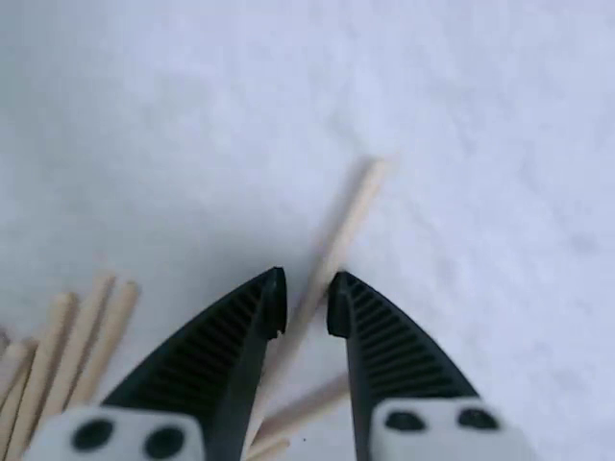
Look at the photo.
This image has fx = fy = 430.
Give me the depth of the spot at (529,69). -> 10.0 centimetres
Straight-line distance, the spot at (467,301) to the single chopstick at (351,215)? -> 4.1 centimetres
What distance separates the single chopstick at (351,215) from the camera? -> 11.4 centimetres
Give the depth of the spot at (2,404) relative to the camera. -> 13.8 centimetres
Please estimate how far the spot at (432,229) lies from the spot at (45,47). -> 10.5 centimetres
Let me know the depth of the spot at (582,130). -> 10.4 centimetres
